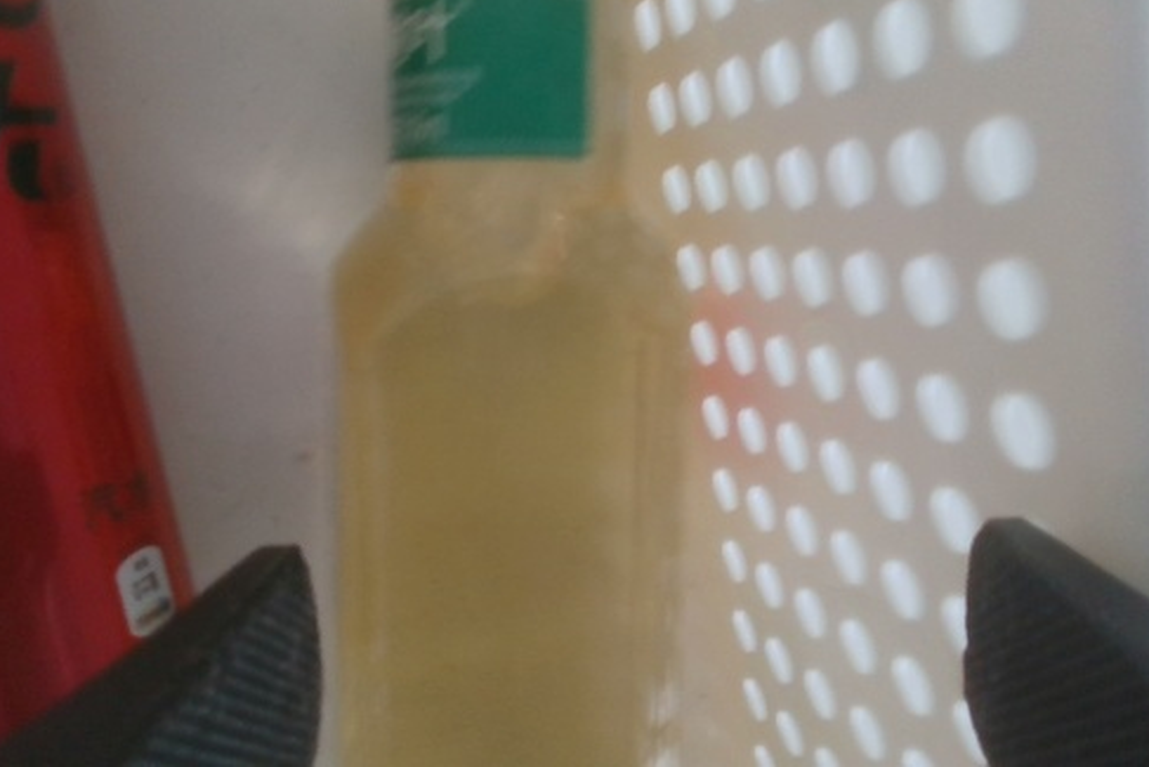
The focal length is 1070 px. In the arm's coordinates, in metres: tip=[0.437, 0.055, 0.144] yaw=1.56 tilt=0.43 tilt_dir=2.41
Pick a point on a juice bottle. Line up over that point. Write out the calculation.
Juice bottle: pixel (499, 392)
Spot straight below the gripper: (577, 553)
Gap right in the picture ≈ -0.011 m
Gap up in the picture ≈ 0.023 m
Picture right, in the arm's axes = (cos(yaw), sin(yaw)) = (cos(1.56), sin(1.56)) = (0.011, 1.000)
Picture up, in the arm's axes = (-sin(yaw), cos(yaw)) = (-1.000, 0.011)
Move = gap right × picture right + gap up × picture up = -0.011 × (0.011, 1.000) + 0.023 × (-1.000, 0.011) = (-0.023, -0.011) m
Target = tip + move = (0.437, 0.055) + (-0.023, -0.011) = (0.414, 0.044) m
Length of the move = √((-0.023)² + (-0.011)²) = 0.025 m
Already lined up (within 0.02 m)? 0.025 ≥ 0.02, so no
